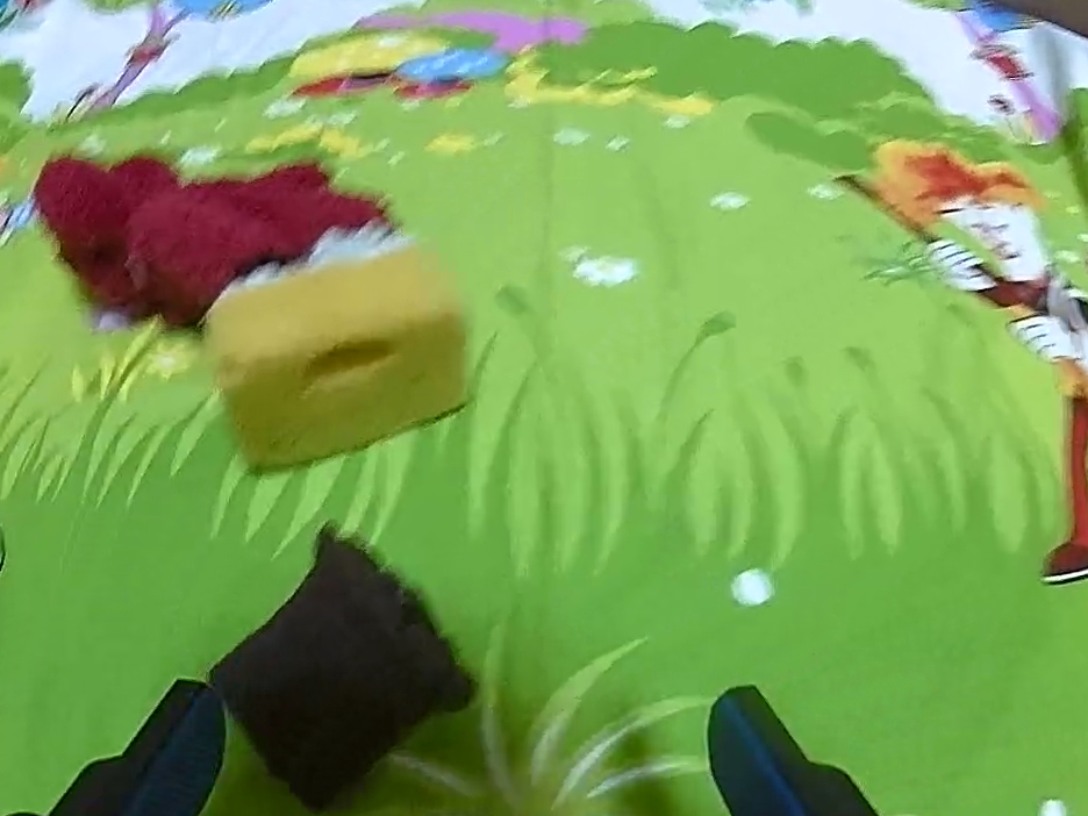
Q: Considering the gripper fingers open to 2 inches, is the yellow block located at column 330, row 359 narrow enough to fit between them?
A: no
Q: camera fixed. does the yellow block located at column 330, row 359 move left or right to get centred horizontally?
A: right
